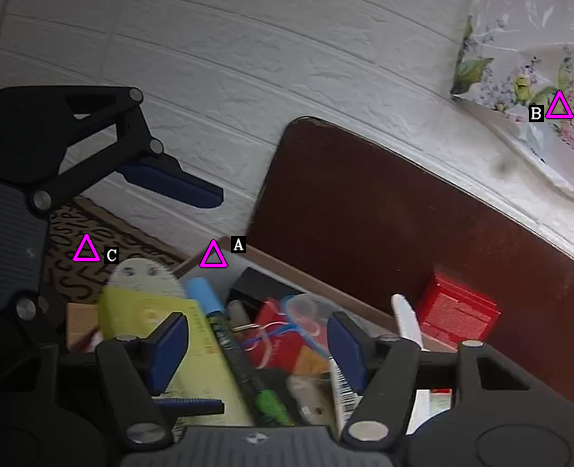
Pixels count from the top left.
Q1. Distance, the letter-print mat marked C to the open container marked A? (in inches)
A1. 7.9

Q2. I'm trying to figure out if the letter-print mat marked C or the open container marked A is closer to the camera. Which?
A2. open container

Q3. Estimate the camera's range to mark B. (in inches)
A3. 12.5

